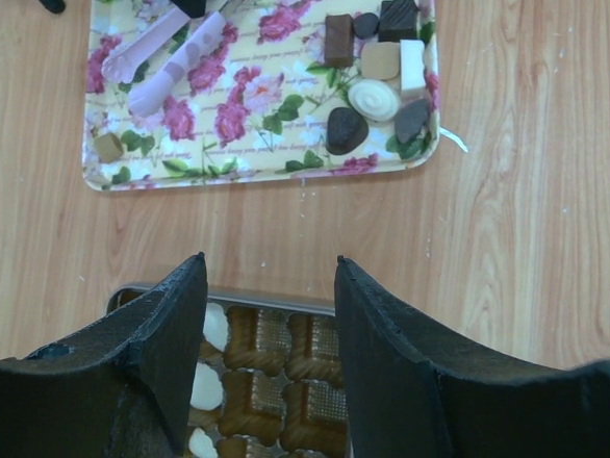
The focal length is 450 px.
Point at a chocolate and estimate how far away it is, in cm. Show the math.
Location: (375, 61)
Edge pixels: (362, 59), (399, 62)
Size in pixels = sqrt((399 - 362)**2 + (62 - 59)**2) = 37 px
True size ~ 2.6 cm
Distance = focal length * true size / size in pixels = 450 * 2.6 / 37 = 31.6 cm
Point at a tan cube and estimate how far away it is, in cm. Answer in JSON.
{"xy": [109, 146], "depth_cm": 38.9}
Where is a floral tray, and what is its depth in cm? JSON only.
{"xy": [273, 134], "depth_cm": 34.9}
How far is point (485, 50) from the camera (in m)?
0.31
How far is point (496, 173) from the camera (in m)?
0.30
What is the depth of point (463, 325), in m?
0.29
